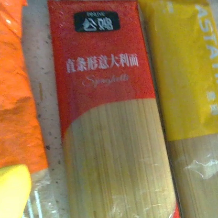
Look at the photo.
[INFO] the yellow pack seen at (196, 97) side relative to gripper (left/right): Right.
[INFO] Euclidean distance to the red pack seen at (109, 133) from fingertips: 7.1 centimeters.
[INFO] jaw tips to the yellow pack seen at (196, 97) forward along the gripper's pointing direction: 9.8 centimeters.
